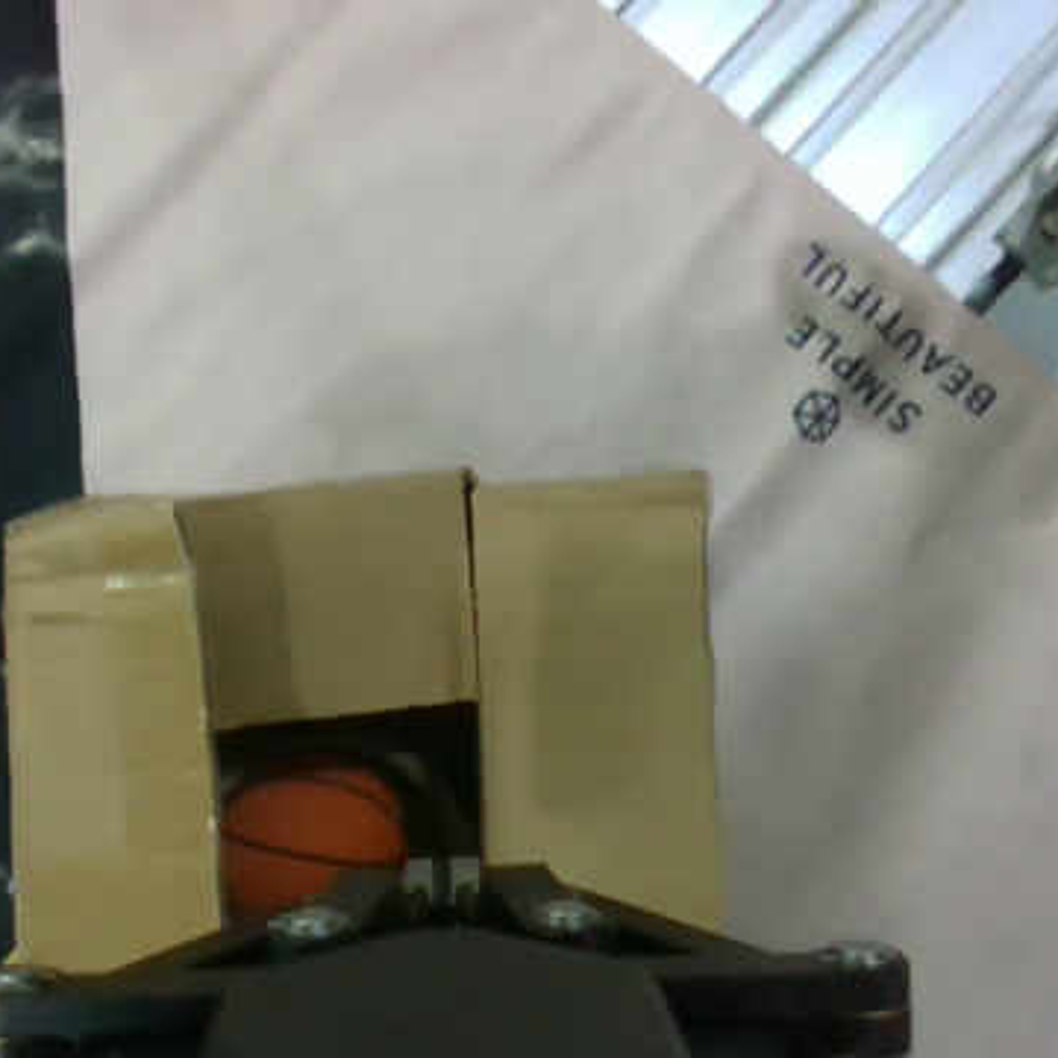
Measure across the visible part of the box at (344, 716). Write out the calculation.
True size ≈ 16.3 cm
Edges: (11, 740), (712, 690)
Size in pixels = √((712 - 11)² + (740 - 690)²) = 703 px
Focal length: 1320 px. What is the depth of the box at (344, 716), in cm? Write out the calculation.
Distance = focal length · true size / size in pixels = 1320 · 16.3 / 703 = 30.6 cm
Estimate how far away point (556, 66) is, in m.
0.469
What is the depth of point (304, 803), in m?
0.396
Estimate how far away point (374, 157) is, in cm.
46.7
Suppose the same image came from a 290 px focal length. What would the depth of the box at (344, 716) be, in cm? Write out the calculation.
Distance = focal length · true size / size in pixels = 290 · 16.3 / 703 = 6.7 cm
